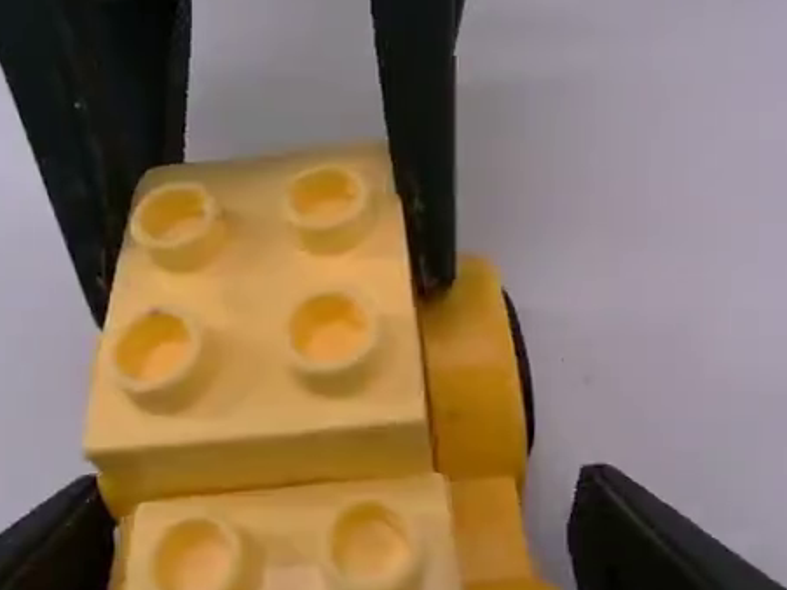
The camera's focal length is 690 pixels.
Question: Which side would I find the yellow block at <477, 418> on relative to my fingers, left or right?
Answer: Right

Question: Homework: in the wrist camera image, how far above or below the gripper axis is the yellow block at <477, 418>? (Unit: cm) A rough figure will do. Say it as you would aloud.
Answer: Up two centimetres

